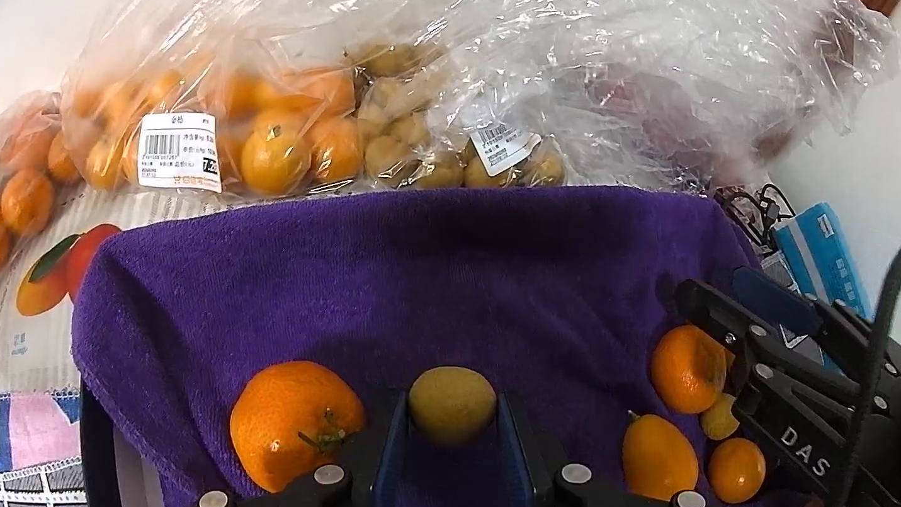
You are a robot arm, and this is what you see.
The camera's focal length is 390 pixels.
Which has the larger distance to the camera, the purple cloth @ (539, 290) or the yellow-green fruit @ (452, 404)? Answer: The purple cloth.
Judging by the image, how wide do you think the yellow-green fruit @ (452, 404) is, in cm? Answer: Approx. 2.5cm.
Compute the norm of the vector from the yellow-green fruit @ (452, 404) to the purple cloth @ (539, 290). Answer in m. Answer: Approx. 0.079m.
